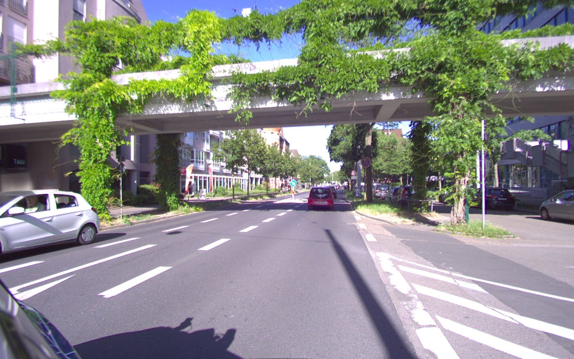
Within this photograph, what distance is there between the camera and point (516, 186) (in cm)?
4048

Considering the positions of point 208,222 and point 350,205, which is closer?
point 208,222

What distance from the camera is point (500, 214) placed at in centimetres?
1840

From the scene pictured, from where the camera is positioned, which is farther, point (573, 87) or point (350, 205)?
point (350, 205)

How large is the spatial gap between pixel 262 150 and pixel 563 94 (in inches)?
974

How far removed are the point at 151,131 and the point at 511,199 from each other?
886 inches

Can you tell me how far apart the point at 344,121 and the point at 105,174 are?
36.6ft

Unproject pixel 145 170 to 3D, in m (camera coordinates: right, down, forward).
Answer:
(-12.99, -0.68, 28.21)

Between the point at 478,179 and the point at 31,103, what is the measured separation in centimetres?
1907

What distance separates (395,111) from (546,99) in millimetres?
6609

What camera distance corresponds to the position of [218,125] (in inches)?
637

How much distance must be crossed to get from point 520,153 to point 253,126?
18.5m

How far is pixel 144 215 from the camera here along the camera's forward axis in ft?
56.0

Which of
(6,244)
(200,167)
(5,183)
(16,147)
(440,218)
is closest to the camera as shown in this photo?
(6,244)

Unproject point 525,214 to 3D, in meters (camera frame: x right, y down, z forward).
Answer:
(15.29, 2.17, 18.75)

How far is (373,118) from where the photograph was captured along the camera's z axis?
48.2 ft

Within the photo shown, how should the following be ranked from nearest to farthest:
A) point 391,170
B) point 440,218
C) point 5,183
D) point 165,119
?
1. point 165,119
2. point 440,218
3. point 5,183
4. point 391,170

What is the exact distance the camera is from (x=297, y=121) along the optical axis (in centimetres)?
1539

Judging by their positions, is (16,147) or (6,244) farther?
(16,147)

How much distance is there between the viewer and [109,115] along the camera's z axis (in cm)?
1263

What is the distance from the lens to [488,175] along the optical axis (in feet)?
31.3

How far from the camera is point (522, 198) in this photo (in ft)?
104

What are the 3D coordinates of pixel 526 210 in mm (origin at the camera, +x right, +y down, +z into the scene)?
(16060, 2055, 19659)
